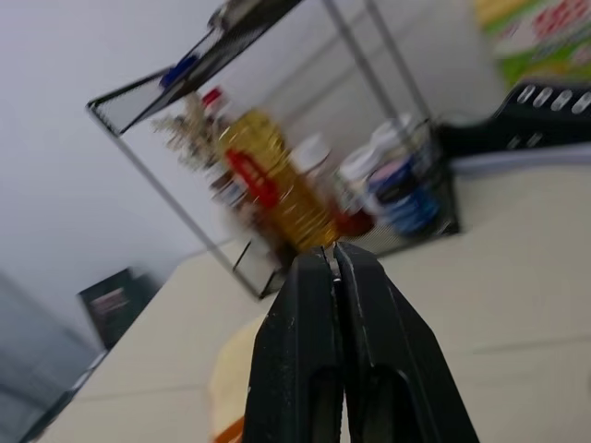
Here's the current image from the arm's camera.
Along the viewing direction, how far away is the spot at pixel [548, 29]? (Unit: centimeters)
The spot at pixel [548, 29] appears at a camera distance of 38 cm.

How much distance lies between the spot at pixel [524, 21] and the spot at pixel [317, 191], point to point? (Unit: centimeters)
Between the spot at pixel [524, 21] and the spot at pixel [317, 191], the distance is 30 cm.

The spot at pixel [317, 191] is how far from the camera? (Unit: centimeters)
In this image, the depth of the spot at pixel [317, 191] is roughly 51 cm.

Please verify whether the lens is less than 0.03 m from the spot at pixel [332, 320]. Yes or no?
no

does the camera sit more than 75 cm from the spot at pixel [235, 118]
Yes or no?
no

